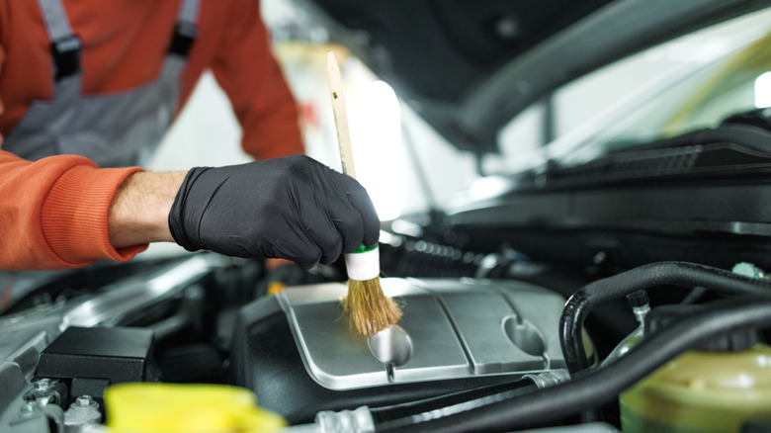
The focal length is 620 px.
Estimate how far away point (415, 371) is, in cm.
48.2
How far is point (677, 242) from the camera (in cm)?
61.5
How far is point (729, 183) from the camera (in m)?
0.582
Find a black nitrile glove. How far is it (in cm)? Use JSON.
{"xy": [274, 211], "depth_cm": 52.6}
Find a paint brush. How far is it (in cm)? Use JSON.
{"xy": [362, 259], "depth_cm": 52.7}
